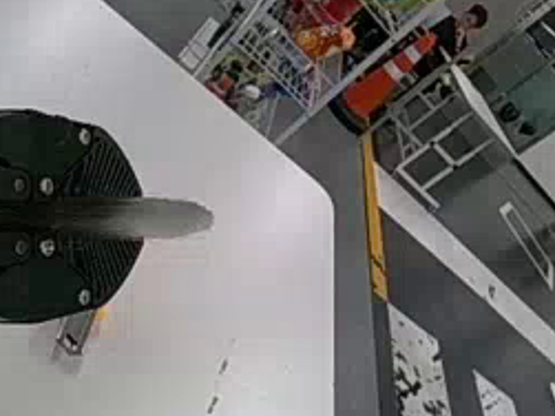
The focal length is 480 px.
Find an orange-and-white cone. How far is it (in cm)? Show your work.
Location: (368, 94)
Edge pixels: (353, 109), (428, 33)
Apparent span = √((428 - 353)² + (109 - 33)²) = 107 px
Real span ≈ 66.6 cm
Distance = focal length × real span / apparent span = 480 × 66.6 / 107 = 298.8 cm
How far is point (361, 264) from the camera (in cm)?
234.9
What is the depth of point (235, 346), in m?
0.436
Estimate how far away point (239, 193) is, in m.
0.586
